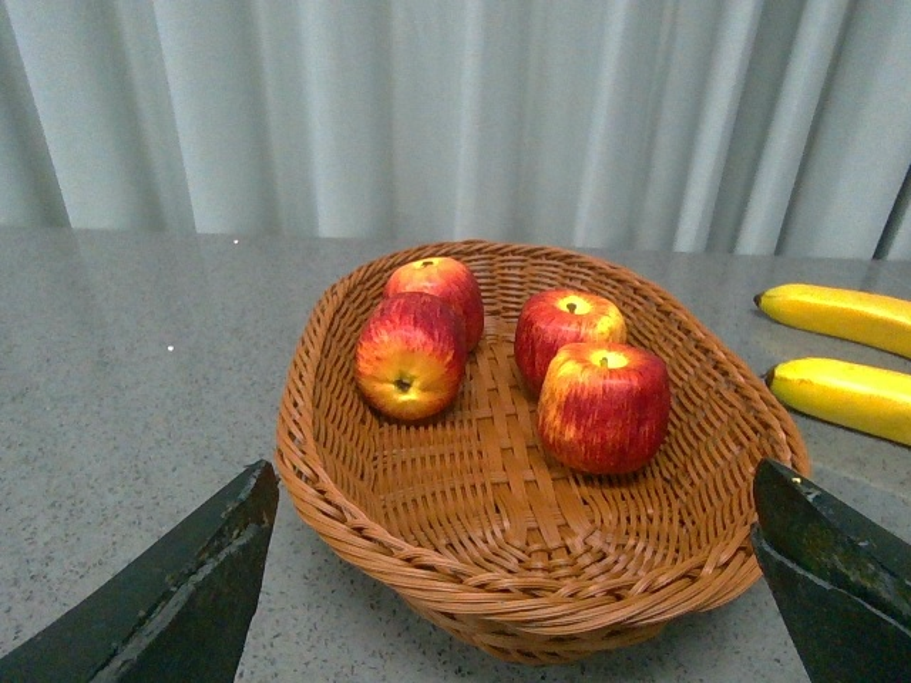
the apple located at (605, 392) L-R distance from jaws:
6.3 cm to the right.
